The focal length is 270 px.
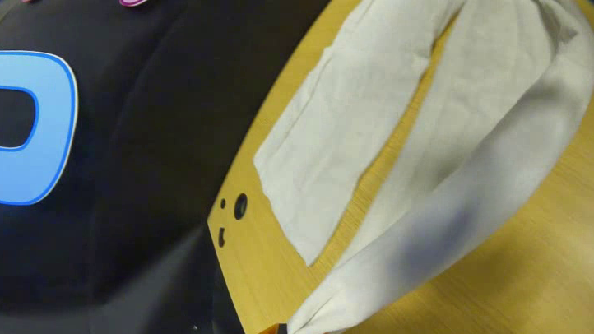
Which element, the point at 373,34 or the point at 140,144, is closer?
the point at 373,34

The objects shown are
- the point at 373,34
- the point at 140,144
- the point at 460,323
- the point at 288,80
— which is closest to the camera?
the point at 460,323

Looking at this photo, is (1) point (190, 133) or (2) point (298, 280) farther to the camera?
(1) point (190, 133)

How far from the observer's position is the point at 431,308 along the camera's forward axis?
15.7cm

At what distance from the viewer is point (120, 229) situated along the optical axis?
0.45 m

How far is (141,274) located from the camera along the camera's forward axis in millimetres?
512

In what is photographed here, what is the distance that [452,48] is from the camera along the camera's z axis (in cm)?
22.0

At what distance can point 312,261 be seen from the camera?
0.958 ft

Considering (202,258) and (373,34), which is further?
(202,258)

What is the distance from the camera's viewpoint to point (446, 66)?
22.1 cm

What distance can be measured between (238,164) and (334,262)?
1.162ft

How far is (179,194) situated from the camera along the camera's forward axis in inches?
20.75

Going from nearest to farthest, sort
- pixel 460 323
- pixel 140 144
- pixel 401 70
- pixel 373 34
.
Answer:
1. pixel 460 323
2. pixel 401 70
3. pixel 373 34
4. pixel 140 144

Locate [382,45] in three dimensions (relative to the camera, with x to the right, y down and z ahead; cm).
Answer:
(11.4, -19.1, 30.9)

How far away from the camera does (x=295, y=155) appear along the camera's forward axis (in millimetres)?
387

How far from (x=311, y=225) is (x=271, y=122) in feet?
0.87

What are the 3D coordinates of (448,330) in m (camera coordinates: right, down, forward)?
(0.117, 0.132, 0.136)

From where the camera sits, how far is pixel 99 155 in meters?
0.37

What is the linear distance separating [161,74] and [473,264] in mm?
494

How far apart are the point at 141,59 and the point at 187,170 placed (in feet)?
0.90

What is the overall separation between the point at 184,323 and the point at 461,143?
2.307 feet

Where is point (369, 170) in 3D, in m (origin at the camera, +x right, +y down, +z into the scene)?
(0.077, 0.003, 0.273)

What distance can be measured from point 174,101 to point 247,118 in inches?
6.63
